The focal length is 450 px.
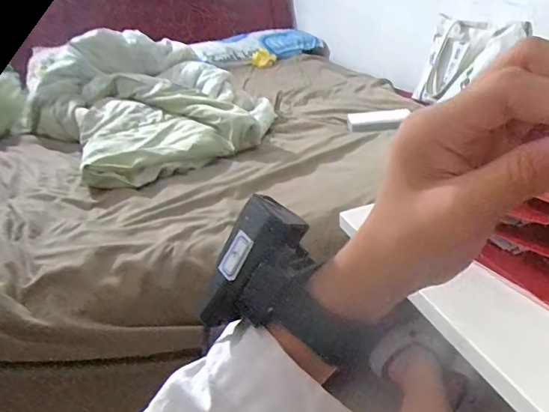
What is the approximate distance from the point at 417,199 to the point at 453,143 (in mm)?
25

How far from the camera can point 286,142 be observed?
116.3 cm

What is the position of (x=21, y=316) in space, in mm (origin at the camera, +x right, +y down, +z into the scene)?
(-389, 169, 695)

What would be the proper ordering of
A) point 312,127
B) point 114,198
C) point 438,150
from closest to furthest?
1. point 438,150
2. point 114,198
3. point 312,127

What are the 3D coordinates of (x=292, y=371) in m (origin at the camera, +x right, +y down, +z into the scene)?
(0.008, 0.080, 0.218)

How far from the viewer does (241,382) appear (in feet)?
0.737

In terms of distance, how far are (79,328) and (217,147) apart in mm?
551

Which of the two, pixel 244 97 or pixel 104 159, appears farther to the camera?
pixel 244 97

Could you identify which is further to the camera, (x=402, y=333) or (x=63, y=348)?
(x=402, y=333)

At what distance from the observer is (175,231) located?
0.799 meters

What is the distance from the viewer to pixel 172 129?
3.731 feet

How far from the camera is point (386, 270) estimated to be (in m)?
0.200

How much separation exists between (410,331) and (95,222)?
64.4cm

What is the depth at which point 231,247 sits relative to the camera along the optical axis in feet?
0.765

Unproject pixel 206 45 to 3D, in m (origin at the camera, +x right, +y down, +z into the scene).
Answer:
(-0.277, -0.656, 1.851)

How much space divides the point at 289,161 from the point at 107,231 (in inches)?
17.20

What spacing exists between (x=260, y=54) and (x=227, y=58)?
0.508 feet

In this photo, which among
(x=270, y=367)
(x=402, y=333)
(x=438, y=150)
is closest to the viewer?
(x=438, y=150)

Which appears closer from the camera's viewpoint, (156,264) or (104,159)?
(156,264)

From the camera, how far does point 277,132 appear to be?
1.226 meters

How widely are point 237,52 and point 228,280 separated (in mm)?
1866

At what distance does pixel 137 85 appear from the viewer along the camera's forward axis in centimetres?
123.7

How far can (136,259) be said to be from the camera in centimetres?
76.0
